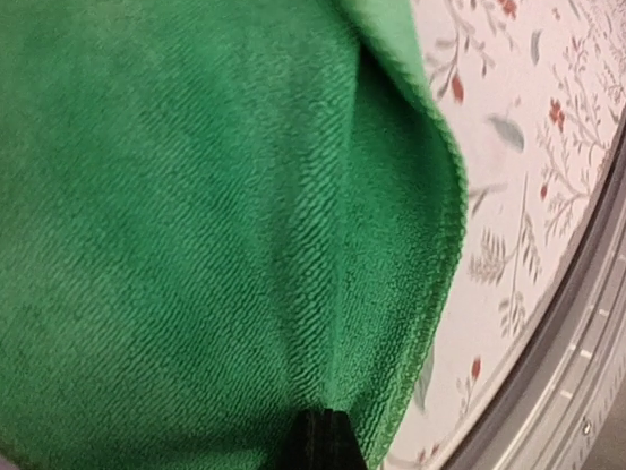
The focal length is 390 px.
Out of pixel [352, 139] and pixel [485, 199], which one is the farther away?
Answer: Pixel [485, 199].
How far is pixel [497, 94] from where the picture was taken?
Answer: Approx. 0.139 m.
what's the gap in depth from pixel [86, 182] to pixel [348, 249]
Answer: Approx. 0.031 m.
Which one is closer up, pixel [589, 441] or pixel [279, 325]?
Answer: Pixel [279, 325].
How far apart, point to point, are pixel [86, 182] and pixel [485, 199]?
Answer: Approx. 0.126 m.
